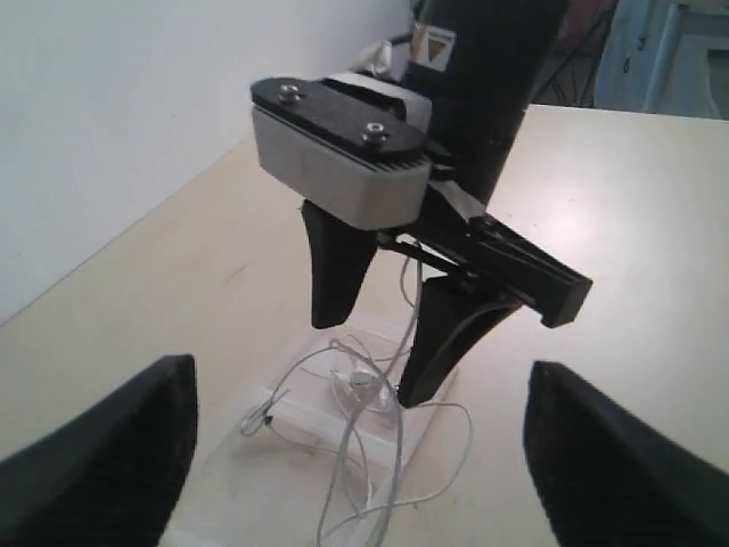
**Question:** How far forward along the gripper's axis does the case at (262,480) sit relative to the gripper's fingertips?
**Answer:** 155 millimetres

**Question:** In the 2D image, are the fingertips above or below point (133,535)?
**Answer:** above

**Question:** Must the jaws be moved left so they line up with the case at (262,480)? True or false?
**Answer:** true

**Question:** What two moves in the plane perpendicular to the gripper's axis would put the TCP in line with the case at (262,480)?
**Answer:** 59 millimetres to the left, then 166 millimetres down

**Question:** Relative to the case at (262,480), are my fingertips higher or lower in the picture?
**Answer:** higher

